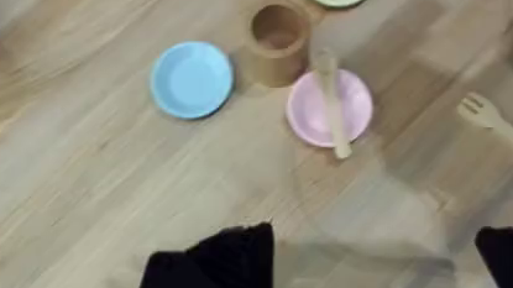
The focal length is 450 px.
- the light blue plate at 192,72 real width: 8.0 centimeters
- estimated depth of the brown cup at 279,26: 41.7 centimeters
